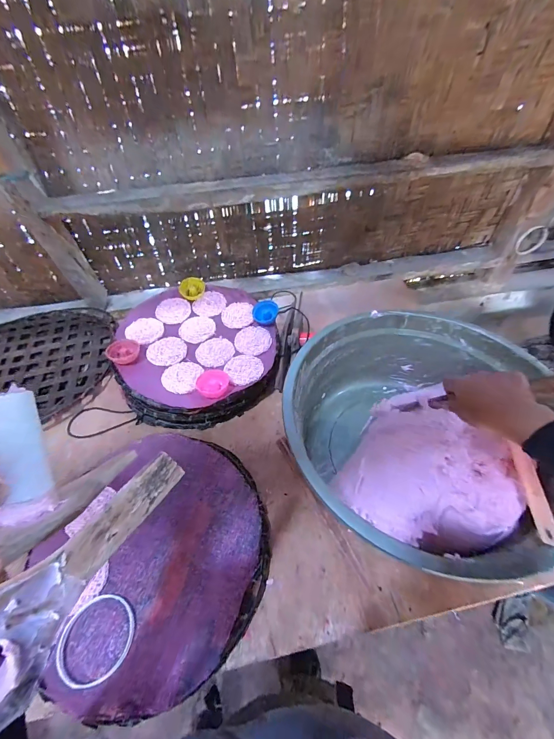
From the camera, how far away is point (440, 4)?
1.882 feet

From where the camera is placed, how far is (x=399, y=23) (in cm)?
58.9

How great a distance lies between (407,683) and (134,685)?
0.993 m

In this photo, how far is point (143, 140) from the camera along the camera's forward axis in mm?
686

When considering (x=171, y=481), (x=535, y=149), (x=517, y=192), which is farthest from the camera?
(x=517, y=192)

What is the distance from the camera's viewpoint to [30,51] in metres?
0.558

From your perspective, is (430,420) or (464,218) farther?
(464,218)

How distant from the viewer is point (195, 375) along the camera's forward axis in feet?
1.904

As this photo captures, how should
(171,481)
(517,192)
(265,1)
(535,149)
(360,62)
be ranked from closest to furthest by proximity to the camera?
(171,481)
(265,1)
(360,62)
(535,149)
(517,192)

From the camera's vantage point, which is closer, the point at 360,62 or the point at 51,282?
the point at 360,62

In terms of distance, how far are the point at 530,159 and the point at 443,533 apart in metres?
0.928

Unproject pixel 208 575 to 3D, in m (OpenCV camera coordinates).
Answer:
(-0.098, 0.297, 0.425)

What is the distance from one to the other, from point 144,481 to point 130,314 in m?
0.563

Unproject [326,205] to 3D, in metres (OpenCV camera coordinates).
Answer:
(0.136, -0.451, 0.812)

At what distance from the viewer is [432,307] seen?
3.447 ft

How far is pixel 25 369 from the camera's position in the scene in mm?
672

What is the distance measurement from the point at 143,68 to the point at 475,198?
2.996 ft

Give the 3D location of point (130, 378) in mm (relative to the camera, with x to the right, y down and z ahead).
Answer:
(-284, 18, 573)

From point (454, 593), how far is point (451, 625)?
0.865m

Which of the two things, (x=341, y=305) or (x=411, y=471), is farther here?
(x=341, y=305)

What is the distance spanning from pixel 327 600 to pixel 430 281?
1.023 meters

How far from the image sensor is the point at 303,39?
59.9 centimetres

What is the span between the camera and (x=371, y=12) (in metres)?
0.573
